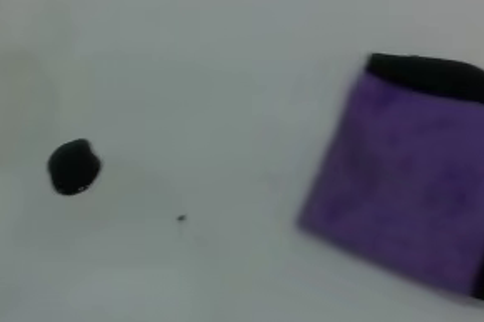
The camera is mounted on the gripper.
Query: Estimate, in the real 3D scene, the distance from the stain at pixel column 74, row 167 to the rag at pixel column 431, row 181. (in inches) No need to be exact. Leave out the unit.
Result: 8
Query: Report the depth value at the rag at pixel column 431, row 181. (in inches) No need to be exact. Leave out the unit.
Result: 21
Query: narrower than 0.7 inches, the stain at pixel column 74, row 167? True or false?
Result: false
